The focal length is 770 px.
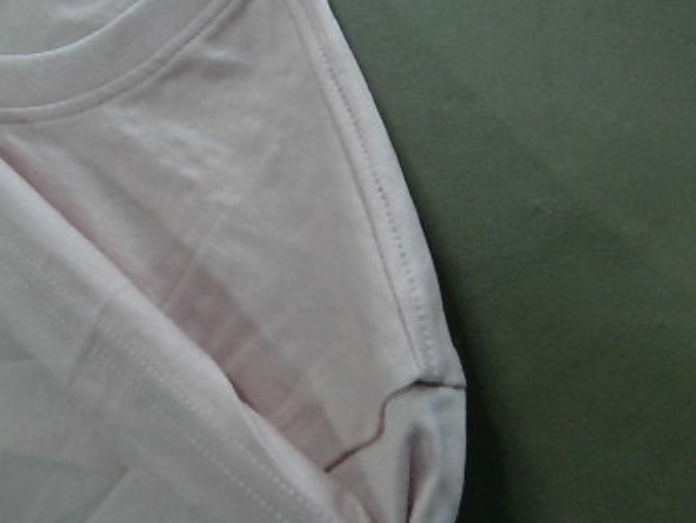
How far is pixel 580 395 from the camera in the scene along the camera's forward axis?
19.5 centimetres

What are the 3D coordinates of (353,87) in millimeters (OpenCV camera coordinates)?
(2, -47, 204)

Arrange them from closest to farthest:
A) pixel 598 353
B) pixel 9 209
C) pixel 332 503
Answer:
pixel 332 503 < pixel 598 353 < pixel 9 209

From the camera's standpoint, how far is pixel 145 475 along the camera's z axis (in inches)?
8.22

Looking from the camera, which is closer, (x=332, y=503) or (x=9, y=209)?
(x=332, y=503)

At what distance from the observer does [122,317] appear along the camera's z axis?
0.673ft

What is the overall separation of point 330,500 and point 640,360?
0.083 m

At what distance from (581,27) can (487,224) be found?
57 millimetres

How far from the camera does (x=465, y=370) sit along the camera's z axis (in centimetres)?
20.0

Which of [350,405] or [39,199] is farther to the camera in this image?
[39,199]

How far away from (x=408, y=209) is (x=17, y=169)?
0.123 metres

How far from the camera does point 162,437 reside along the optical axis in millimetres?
198

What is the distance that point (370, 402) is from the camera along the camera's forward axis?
18.7cm

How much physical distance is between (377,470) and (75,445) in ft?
0.304

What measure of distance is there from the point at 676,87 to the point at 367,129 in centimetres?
7.9

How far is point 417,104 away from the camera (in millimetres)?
205

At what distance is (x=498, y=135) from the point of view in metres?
0.200

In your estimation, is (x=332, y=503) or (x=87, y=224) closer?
(x=332, y=503)

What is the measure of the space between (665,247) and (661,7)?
0.061 meters

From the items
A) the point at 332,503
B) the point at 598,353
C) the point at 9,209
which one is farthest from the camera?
the point at 9,209

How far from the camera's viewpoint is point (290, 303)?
204mm

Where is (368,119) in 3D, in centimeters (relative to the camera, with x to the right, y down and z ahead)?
(0.6, -3.8, 20.2)

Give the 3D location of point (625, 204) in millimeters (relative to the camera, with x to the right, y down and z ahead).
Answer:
(70, -15, 194)
